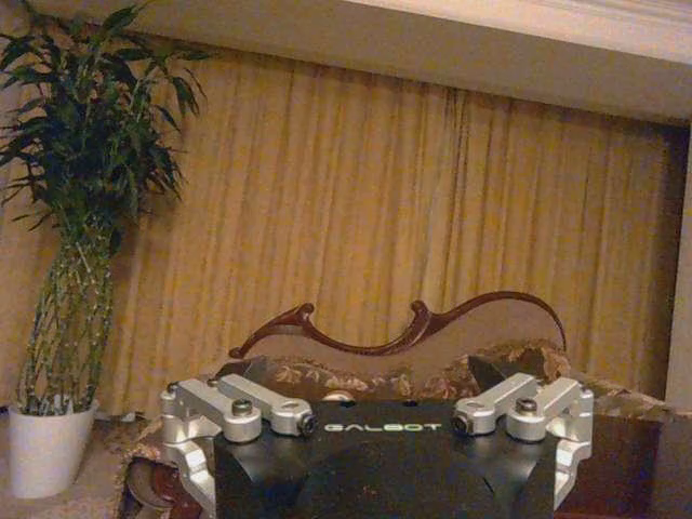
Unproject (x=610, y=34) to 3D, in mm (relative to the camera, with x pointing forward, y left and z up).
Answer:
(1967, -1228, 1075)

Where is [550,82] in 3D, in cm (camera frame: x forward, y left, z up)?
(239.2, -115.5, 103.0)

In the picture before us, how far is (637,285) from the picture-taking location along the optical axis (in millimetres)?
2829

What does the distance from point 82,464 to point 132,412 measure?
0.498m

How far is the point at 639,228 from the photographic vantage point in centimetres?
284.1

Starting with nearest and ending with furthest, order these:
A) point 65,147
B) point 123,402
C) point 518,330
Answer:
point 65,147
point 518,330
point 123,402

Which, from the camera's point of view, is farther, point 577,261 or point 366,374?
point 577,261

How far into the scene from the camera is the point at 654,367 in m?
2.826

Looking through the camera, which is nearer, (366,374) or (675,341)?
(366,374)

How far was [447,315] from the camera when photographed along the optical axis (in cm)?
216.8

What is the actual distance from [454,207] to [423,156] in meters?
0.378

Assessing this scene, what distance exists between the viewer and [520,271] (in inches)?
108.38

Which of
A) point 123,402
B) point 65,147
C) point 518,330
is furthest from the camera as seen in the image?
point 123,402

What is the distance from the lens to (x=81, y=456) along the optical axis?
186.1 cm

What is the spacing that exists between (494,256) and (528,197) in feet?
1.492

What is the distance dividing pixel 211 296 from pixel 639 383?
111.34 inches

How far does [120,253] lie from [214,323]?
67.1 centimetres

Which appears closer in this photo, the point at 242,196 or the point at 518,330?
the point at 518,330

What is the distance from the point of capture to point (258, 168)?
2.575 meters

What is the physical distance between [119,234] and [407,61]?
177.6 centimetres

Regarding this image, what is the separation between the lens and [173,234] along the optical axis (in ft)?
8.240

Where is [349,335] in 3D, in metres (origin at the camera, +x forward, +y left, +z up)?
(2.644, -0.017, -0.442)

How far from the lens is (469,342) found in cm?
208.3
